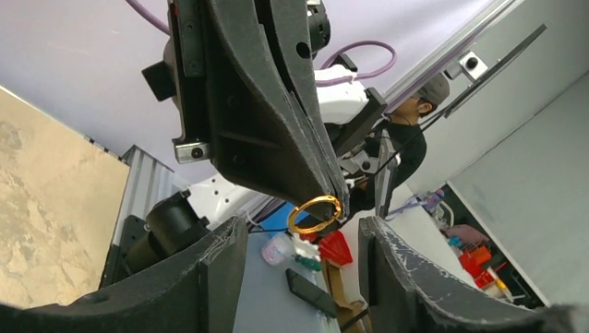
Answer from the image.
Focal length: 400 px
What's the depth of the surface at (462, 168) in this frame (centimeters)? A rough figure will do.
about 314 centimeters
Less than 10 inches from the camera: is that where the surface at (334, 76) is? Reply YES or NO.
NO
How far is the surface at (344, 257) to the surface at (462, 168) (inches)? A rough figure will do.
about 50 inches
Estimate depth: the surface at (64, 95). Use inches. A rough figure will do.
about 29 inches
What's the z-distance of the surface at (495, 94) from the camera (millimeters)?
about 2744 millimeters
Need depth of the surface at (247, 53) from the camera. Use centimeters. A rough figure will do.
about 17 centimeters
